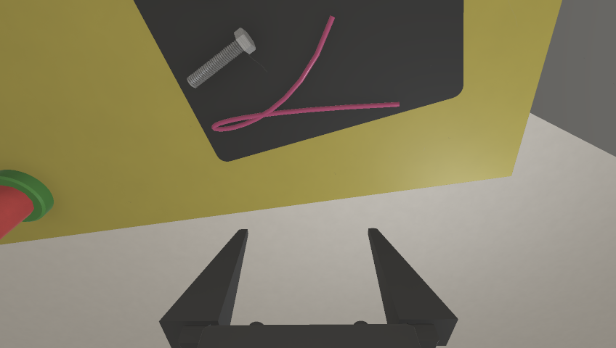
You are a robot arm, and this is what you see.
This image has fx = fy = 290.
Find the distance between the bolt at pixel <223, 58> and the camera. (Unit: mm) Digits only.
346
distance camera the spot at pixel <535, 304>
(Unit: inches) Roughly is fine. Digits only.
83
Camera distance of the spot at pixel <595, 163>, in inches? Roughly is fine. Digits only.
57
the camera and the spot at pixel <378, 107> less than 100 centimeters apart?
Yep.
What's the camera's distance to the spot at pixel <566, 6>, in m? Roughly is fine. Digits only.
0.55
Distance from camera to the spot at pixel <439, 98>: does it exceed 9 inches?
Yep.
